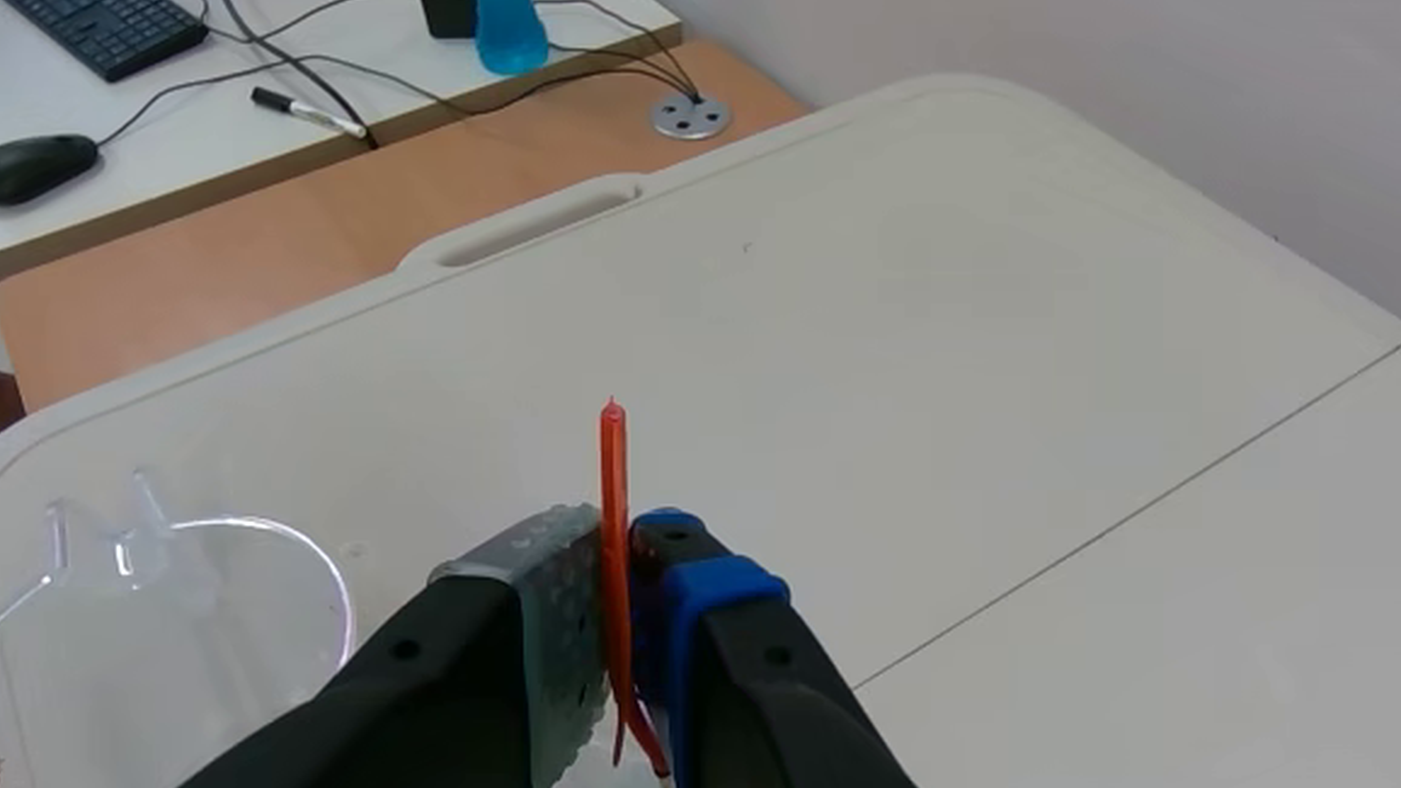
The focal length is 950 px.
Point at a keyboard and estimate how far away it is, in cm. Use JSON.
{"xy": [93, 6], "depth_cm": 97.1}
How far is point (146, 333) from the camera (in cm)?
71.7
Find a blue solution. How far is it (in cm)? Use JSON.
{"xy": [512, 37], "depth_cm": 89.7}
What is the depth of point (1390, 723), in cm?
29.2
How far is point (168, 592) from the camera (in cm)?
32.4
